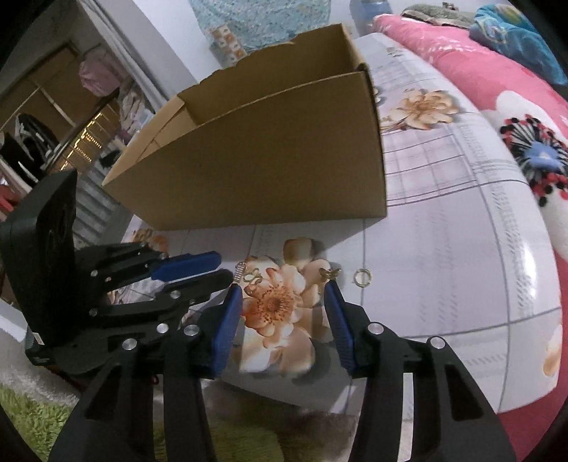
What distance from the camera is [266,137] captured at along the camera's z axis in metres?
0.11

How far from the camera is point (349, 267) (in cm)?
14.9

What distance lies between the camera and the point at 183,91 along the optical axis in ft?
0.95

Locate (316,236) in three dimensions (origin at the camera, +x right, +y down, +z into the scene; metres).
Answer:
(0.028, 0.001, 0.173)

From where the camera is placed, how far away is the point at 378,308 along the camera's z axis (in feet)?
0.41

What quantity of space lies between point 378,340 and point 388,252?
86mm

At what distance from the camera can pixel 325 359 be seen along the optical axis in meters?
0.12

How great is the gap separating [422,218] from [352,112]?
97mm

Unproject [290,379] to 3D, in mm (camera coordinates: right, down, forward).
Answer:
(6, 97, 125)

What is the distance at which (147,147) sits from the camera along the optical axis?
0.862 feet

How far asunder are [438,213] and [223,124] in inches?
6.02

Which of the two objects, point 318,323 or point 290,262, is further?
point 290,262

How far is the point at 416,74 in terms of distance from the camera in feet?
0.67

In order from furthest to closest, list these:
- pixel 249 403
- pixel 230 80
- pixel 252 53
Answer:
pixel 230 80
pixel 252 53
pixel 249 403

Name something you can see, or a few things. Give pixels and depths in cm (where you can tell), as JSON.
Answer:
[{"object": "ring", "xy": [362, 276]}, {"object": "box", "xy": [266, 160], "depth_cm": 12.4}, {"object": "green rug", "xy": [28, 419]}, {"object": "butterfly", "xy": [328, 273], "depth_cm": 15.3}, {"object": "pink flowered bed", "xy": [497, 71]}]

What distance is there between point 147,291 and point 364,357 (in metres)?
0.27

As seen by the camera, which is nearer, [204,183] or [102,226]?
[204,183]

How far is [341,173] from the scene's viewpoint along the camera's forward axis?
0.12 metres
